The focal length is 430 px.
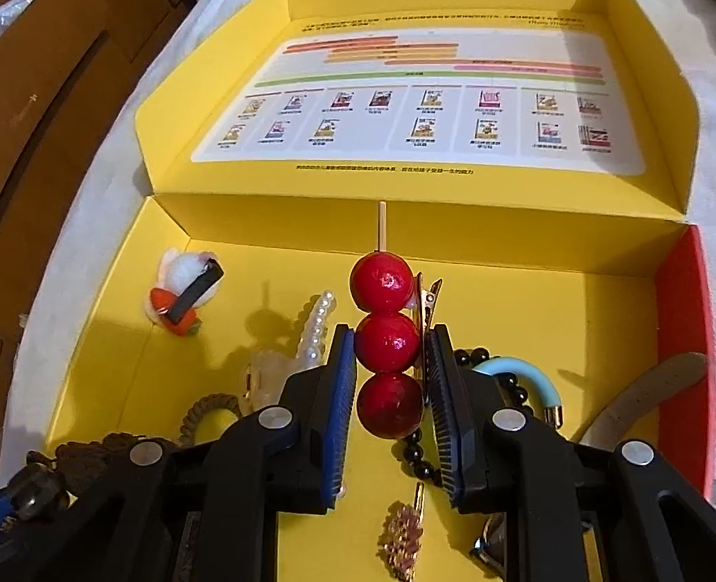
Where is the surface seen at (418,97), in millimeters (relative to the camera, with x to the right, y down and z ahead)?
(38, -122, 251)

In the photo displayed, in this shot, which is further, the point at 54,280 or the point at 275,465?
the point at 54,280

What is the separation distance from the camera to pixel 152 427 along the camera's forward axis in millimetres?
248

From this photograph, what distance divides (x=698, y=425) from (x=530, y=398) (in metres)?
0.084

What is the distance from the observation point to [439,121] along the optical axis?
232mm

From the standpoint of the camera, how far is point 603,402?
184 millimetres

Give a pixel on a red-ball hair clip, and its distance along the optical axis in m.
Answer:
[388, 341], 0.118 m

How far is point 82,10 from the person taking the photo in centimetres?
71.9

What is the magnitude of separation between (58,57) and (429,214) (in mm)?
1014

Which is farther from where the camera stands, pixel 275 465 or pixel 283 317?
pixel 283 317

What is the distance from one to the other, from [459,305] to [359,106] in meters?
0.141

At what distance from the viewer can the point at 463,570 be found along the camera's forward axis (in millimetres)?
167

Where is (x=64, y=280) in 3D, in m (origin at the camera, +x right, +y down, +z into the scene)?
(-0.271, 0.000, 0.330)

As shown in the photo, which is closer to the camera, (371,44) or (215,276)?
(215,276)

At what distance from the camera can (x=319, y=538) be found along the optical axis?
0.632 ft

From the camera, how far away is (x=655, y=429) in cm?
16.9

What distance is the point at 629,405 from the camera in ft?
0.548

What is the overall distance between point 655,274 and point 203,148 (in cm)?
30.1
